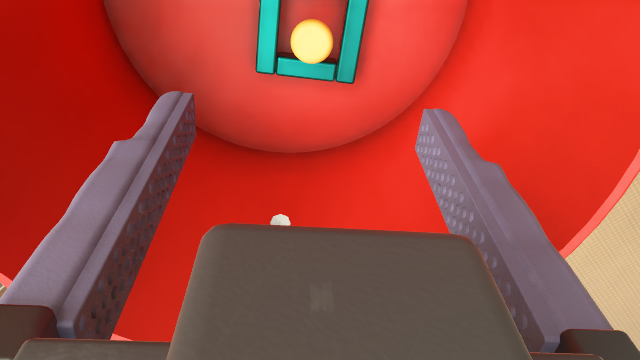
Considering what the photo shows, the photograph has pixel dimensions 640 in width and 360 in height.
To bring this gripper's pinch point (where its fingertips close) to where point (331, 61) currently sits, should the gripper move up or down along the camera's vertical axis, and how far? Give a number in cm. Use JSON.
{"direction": "up", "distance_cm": 4.9}

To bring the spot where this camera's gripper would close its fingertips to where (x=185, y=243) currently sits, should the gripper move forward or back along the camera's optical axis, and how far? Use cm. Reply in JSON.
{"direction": "forward", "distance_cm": 5.3}

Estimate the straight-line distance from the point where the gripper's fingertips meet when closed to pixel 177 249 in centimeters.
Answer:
9.5

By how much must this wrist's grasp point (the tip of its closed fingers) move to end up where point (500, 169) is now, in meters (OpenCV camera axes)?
(0.055, 0.018, -0.036)

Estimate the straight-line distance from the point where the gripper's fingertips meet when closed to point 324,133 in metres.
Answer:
0.142

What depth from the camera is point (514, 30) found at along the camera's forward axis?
20.9 cm

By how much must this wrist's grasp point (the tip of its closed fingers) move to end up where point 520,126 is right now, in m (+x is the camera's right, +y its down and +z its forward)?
(0.088, -0.001, 0.025)

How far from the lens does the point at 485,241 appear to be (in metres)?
0.109

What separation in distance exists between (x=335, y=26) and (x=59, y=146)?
0.527ft

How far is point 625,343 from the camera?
3.14 inches

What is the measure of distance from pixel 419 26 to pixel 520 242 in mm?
200

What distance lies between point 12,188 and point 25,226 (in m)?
0.015

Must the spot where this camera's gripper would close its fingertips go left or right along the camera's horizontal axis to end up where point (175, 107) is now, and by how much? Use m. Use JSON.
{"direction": "left", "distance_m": 0.043}

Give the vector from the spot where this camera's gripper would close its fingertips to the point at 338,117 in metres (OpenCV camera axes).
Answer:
(0.016, -0.020, 0.136)

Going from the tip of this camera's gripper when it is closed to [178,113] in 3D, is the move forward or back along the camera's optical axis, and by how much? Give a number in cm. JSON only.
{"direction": "back", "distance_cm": 2.2}

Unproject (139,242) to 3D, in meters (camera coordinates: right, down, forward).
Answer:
(-0.042, 0.015, 0.107)

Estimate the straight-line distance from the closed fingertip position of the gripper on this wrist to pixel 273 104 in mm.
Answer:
135

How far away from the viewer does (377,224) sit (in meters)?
0.235

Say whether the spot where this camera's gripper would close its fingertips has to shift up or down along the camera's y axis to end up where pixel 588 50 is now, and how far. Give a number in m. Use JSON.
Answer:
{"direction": "up", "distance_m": 0.022}

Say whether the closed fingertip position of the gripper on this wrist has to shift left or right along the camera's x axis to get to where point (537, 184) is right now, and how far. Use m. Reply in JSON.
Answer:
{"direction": "right", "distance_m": 0.085}
